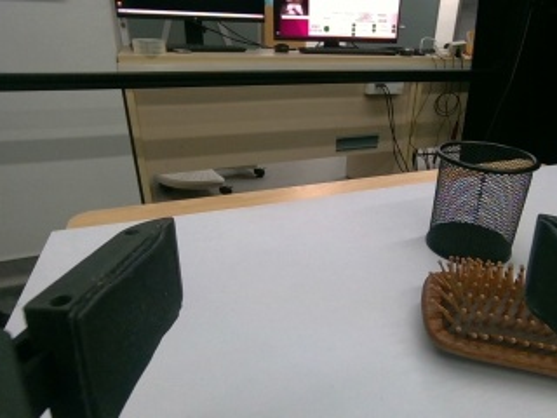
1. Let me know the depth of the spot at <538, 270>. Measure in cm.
8.3 centimeters
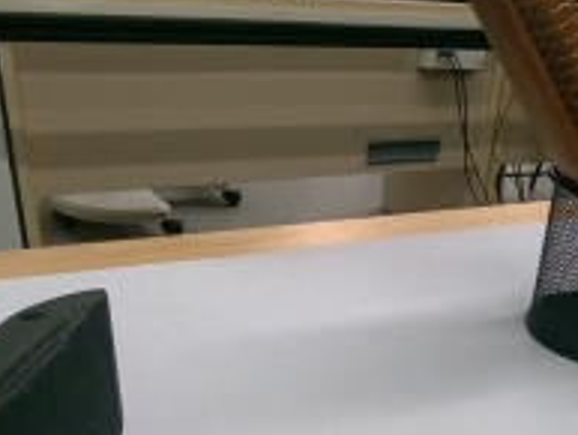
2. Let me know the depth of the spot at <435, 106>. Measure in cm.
165.6 centimeters
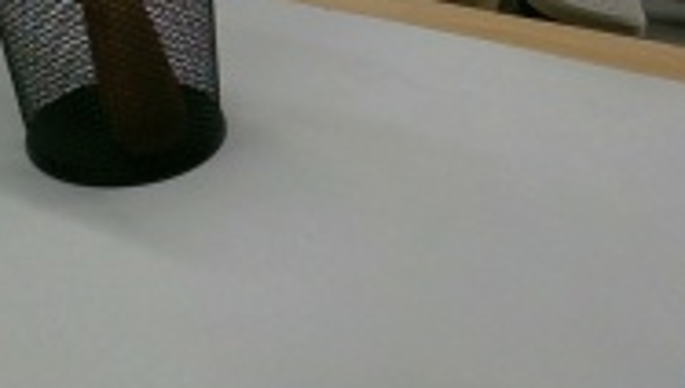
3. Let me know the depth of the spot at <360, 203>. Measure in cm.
29.6 centimeters
